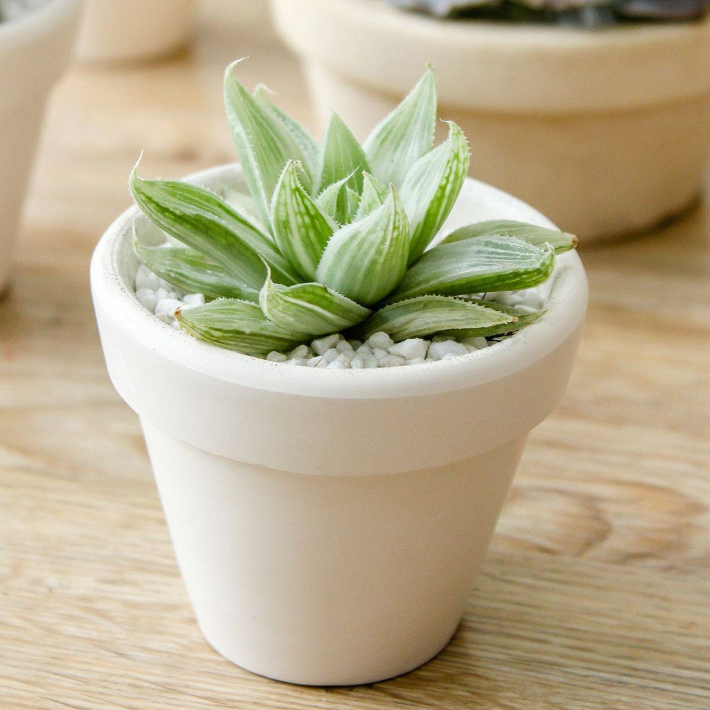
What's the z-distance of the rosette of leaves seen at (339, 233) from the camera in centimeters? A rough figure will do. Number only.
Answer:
26
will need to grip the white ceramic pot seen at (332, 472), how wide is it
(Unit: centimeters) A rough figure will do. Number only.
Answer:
9
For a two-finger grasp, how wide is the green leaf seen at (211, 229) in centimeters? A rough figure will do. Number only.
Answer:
1
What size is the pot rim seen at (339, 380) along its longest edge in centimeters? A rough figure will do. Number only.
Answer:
7
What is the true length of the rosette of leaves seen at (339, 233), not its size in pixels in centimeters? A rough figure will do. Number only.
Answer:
7
